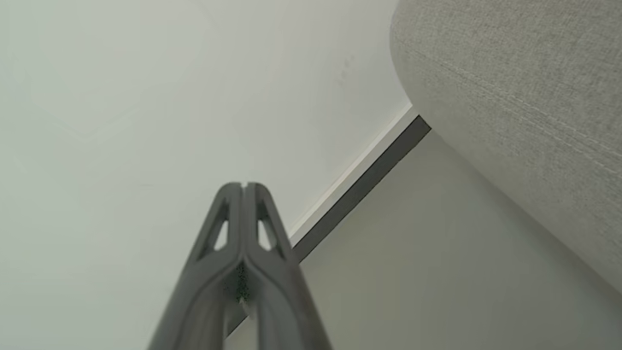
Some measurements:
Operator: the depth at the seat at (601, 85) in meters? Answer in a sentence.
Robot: The seat at (601, 85) sits about 0.224 m away.
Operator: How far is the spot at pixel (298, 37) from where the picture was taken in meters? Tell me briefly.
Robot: 0.656 m from the camera.
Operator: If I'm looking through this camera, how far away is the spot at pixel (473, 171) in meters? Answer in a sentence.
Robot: The depth is 0.693 m.
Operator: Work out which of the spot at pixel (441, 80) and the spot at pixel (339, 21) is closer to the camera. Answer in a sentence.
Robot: That would be the spot at pixel (441, 80).
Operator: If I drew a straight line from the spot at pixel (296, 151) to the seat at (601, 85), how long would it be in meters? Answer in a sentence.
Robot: I get 0.566 m.
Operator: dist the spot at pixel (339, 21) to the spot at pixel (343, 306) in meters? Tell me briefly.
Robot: Around 0.482 m, point to point.
